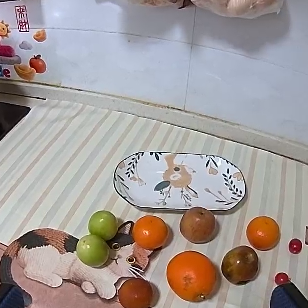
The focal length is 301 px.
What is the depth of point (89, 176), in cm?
66.1
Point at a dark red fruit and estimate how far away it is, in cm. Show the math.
Pixel: (136, 295)
Endpoints: (117, 295), (153, 295)
Span in pixels = 153 − 117 = 36 px
True span ≈ 5.5 cm
Depth = focal length × true span ÷ span in pixels = 301 × 5.5 ÷ 36 = 46.0 cm
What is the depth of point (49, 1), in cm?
61.9
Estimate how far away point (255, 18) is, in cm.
50.9
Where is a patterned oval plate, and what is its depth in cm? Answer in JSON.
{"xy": [179, 181], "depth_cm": 64.5}
